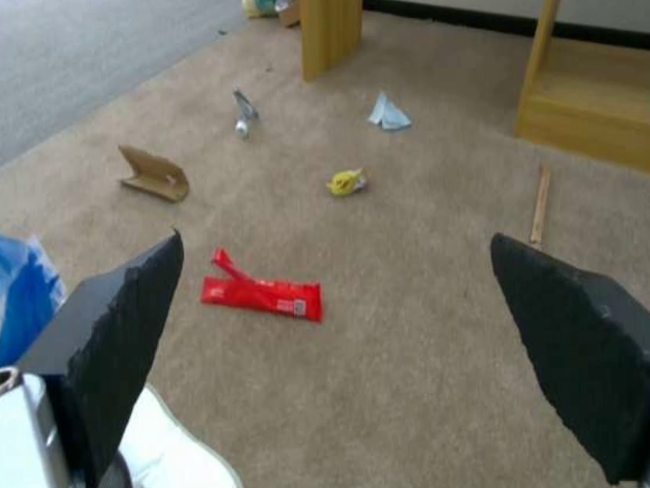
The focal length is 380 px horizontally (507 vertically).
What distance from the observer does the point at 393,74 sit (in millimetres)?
1310

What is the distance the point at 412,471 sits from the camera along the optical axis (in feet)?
1.683

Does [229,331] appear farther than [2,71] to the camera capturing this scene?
No

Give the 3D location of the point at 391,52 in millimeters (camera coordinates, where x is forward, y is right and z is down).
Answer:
(1430, 245, -539)

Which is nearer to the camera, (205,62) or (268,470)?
(268,470)

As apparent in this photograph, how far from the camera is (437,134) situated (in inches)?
41.50

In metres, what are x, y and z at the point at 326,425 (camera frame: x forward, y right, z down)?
(0.558, 0.002, 0.202)

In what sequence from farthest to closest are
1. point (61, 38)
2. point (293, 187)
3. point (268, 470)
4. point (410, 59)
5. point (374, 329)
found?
point (61, 38)
point (410, 59)
point (293, 187)
point (374, 329)
point (268, 470)

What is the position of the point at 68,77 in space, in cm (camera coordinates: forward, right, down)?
(147.3, -104.6, -51.0)

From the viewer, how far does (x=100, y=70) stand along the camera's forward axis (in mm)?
1490

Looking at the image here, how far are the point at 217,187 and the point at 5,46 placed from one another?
162.9 centimetres

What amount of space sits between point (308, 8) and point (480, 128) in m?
0.603

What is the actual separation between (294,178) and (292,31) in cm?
90.3

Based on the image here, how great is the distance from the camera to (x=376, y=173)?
0.948 m

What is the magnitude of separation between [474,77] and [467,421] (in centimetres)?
96.7

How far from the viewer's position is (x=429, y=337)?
0.646 meters

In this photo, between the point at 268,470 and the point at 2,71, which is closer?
the point at 268,470

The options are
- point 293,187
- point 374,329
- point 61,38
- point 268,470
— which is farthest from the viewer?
point 61,38

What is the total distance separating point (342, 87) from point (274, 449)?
958 millimetres

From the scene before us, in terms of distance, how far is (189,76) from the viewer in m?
1.401

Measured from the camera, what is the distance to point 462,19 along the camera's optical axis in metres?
1.563

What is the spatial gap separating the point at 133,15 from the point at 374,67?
142.1 centimetres

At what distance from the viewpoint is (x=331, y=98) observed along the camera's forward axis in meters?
1.218
